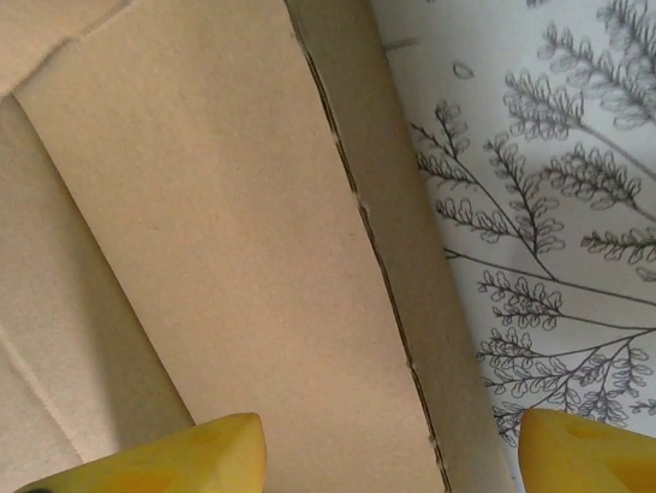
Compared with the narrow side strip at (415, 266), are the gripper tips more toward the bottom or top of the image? bottom
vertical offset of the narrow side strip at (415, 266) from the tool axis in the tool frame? up: 27mm
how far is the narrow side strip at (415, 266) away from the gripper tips 34mm
